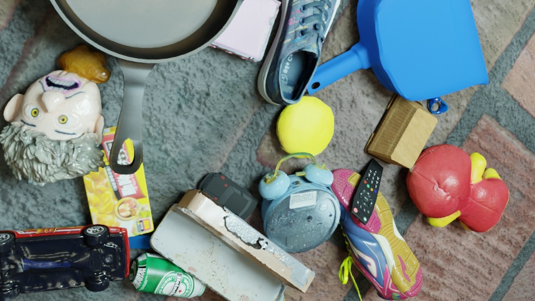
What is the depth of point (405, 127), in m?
0.877
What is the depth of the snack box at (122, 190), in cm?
75.2
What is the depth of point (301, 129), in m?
0.822
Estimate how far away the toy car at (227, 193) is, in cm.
82.3
